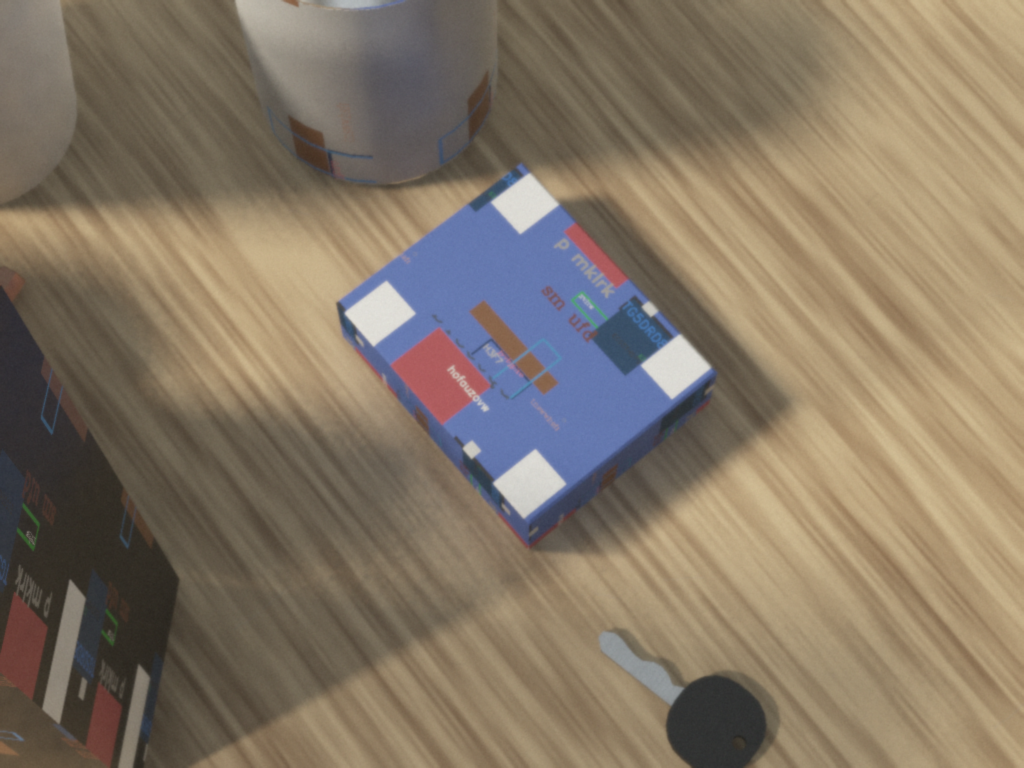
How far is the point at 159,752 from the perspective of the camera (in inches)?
21.43

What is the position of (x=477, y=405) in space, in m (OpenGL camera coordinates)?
(-0.010, -0.006, -0.551)

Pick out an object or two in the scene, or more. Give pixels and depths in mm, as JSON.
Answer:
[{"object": "key", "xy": [698, 711], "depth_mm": 545}]

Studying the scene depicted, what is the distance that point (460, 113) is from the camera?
0.581 m

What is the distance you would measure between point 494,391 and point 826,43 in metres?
0.166

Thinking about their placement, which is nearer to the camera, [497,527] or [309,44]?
[309,44]

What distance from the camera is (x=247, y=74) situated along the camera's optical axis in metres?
0.618

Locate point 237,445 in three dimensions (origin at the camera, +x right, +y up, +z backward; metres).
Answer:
(-0.080, -0.018, -0.575)

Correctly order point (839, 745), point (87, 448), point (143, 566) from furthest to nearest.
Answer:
1. point (839, 745)
2. point (143, 566)
3. point (87, 448)

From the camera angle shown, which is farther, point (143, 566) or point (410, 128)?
point (410, 128)

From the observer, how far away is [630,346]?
1.828ft

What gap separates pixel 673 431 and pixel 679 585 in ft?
0.149

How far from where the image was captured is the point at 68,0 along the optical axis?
62.7cm

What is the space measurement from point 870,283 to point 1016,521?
0.272 ft

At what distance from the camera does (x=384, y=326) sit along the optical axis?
55.9 centimetres

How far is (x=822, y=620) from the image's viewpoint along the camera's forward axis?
21.96 inches

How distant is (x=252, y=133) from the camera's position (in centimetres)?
61.1
